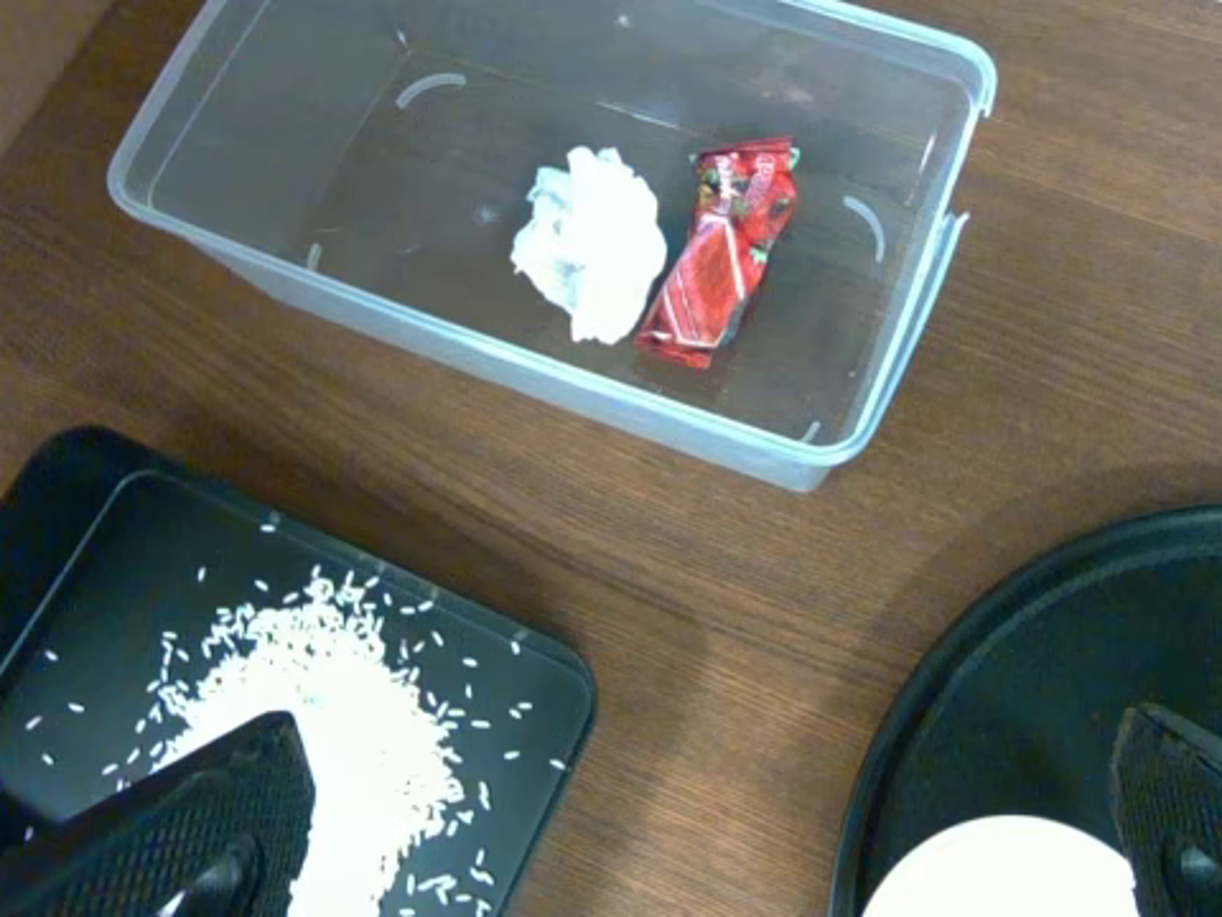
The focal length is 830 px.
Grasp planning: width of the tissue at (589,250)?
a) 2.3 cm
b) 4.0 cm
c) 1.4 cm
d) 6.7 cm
d

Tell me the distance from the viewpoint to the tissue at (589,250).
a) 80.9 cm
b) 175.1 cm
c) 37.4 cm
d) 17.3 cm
c

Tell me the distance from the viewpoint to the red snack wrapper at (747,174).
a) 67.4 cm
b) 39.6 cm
b

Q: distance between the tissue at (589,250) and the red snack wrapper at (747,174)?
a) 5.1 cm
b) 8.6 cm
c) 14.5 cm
b

